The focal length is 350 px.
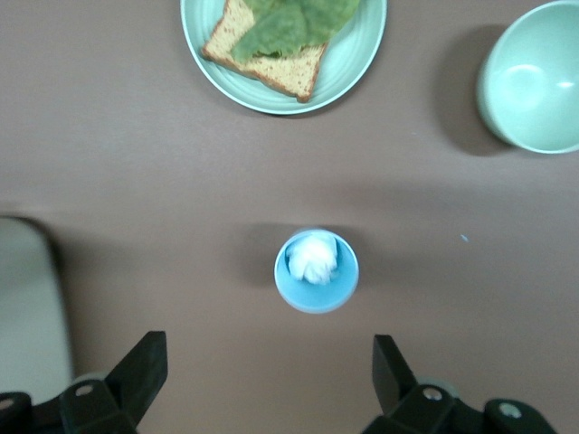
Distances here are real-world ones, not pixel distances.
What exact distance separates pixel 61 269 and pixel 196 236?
0.164m

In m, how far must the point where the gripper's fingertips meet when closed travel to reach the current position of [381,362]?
0.054

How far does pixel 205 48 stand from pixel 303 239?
21.4 centimetres

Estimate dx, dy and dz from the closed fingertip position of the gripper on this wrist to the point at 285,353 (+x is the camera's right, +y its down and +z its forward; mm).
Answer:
(2, 98, 258)

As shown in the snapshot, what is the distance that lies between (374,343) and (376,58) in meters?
0.319

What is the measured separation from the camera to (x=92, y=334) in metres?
0.416

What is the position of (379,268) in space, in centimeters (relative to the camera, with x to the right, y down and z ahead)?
(10.1, 5.6, 40.6)

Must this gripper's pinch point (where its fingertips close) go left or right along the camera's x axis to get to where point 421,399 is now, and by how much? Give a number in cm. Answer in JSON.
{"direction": "right", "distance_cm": 4.8}

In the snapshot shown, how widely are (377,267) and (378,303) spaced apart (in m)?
0.044

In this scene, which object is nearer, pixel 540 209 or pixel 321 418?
pixel 540 209

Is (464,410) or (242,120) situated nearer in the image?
(464,410)

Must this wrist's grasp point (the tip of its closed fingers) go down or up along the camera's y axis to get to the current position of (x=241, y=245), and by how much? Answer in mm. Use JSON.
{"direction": "up", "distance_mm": 34}

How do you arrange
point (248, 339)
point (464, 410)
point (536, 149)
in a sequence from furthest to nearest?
point (248, 339), point (536, 149), point (464, 410)

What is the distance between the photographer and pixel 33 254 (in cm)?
36.5

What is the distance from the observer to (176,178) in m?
0.387

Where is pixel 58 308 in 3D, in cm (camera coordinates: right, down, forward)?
(-26.4, 9.9, 39.1)

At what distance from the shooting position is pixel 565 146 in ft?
1.113

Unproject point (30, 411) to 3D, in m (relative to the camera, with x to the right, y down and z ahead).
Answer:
(-0.075, 0.055, 0.100)

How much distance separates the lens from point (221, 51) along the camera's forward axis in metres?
0.344

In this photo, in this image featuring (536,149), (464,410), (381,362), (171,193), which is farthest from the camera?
(171,193)

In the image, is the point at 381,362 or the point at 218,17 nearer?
the point at 381,362

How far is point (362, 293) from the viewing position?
16.16 inches

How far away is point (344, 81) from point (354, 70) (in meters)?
0.014

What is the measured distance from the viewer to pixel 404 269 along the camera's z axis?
40.6 centimetres

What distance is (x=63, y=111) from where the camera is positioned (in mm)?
375

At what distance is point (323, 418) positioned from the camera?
436 mm

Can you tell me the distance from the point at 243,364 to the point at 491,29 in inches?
18.30
